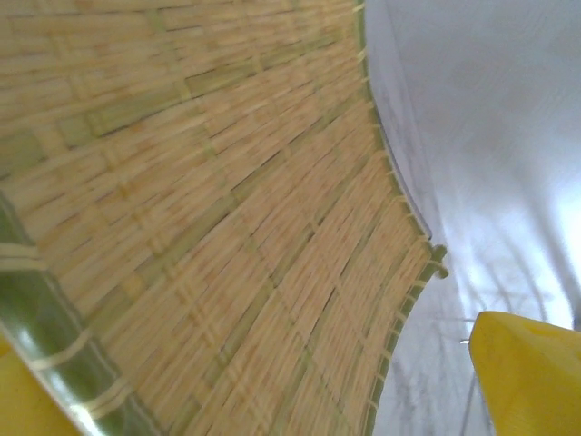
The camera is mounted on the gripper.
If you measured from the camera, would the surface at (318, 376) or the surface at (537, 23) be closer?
surface at (318, 376)

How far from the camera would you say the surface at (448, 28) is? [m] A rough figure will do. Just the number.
0.29

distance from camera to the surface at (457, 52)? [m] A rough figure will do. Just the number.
0.30

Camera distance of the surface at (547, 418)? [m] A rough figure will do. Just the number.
0.07

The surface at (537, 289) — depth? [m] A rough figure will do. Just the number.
0.35

